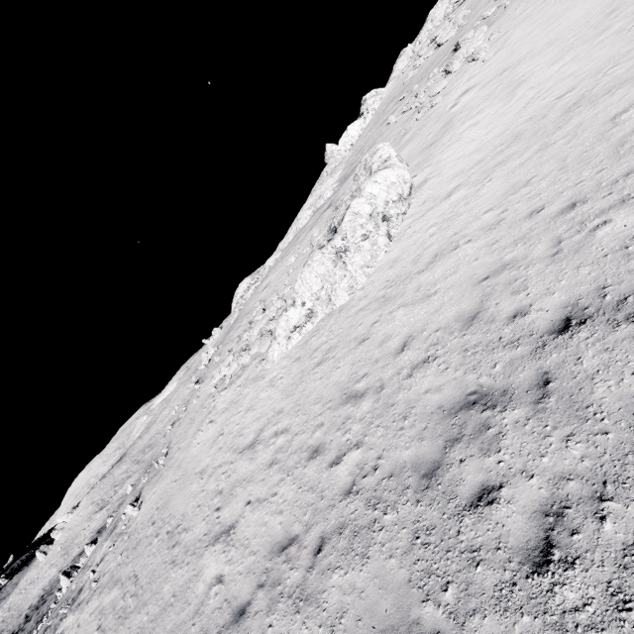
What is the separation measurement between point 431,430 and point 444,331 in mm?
2961

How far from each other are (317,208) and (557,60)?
58.2 ft

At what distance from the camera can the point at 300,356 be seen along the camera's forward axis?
14.7m

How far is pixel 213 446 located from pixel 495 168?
1758 cm

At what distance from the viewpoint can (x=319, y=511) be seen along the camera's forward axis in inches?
306

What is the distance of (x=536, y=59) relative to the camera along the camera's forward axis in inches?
627

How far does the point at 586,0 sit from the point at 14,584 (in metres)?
137

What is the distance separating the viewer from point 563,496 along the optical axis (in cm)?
439

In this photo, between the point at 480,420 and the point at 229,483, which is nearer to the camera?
the point at 480,420

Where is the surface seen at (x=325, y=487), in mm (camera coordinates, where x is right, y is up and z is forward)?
(217, -4401, 8164)

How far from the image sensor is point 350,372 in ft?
35.7

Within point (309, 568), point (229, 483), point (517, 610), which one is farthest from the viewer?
point (229, 483)

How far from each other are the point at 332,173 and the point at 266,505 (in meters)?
30.6

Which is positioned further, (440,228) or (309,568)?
(440,228)

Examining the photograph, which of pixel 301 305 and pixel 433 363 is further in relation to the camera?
pixel 301 305

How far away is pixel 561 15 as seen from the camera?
17.0 metres

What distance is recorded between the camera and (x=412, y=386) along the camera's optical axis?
27.0ft

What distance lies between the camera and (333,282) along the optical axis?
591 inches

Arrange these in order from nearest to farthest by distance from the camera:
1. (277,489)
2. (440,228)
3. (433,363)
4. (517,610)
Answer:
(517,610)
(433,363)
(277,489)
(440,228)

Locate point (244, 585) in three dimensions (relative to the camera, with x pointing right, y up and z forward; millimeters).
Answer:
(-1839, -6794, 8008)

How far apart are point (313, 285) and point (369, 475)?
9655 mm

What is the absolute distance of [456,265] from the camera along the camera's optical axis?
34.3 ft

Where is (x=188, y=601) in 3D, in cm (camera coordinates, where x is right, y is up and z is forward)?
(-377, -837, 931)
